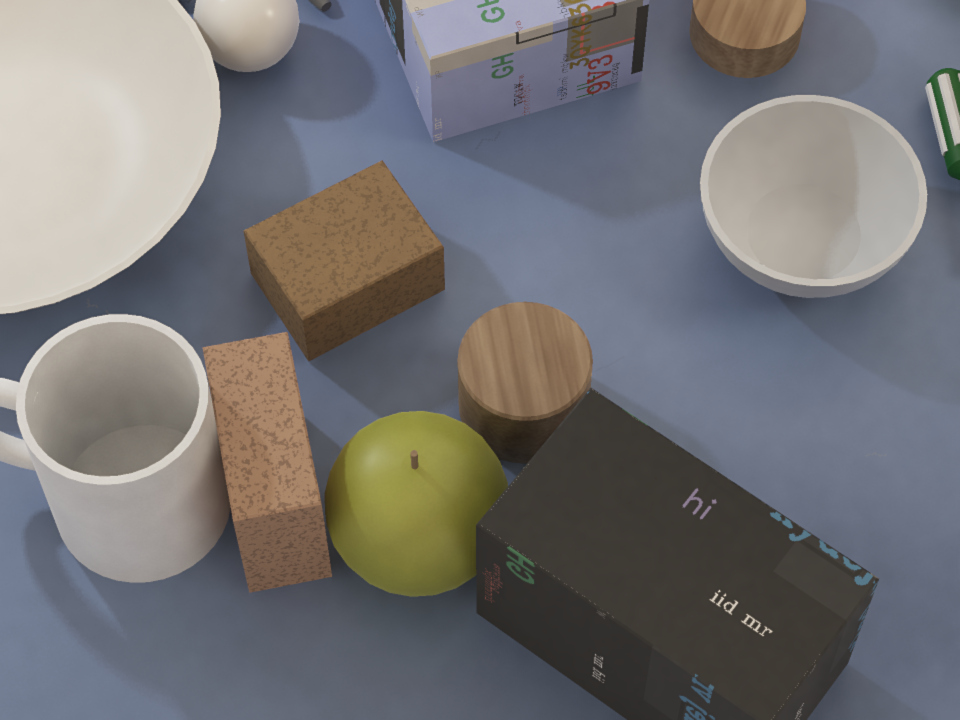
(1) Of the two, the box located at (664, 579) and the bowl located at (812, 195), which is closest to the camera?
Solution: The box
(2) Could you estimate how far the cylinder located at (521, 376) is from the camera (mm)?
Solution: 869 millimetres
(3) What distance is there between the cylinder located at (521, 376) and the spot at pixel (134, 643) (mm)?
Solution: 171 millimetres
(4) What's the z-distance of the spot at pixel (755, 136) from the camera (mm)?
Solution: 935 millimetres
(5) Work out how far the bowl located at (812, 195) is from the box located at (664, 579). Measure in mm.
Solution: 223 millimetres
